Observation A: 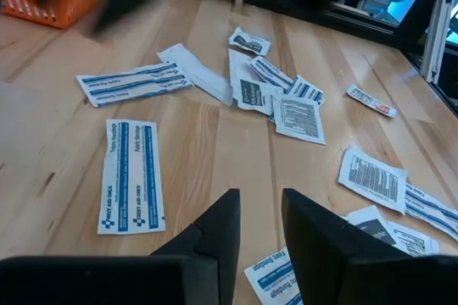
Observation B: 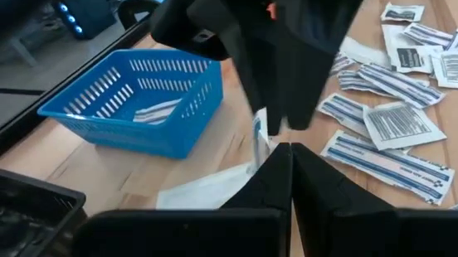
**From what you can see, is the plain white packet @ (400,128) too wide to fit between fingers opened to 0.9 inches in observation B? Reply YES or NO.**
YES.

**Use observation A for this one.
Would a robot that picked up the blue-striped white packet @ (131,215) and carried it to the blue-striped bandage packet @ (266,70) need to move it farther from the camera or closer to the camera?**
Farther.

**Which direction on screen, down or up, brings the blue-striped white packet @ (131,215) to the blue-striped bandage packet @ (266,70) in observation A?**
Up.

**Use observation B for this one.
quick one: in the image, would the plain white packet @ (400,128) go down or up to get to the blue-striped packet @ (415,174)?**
Down.

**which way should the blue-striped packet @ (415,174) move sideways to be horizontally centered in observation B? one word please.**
Left.

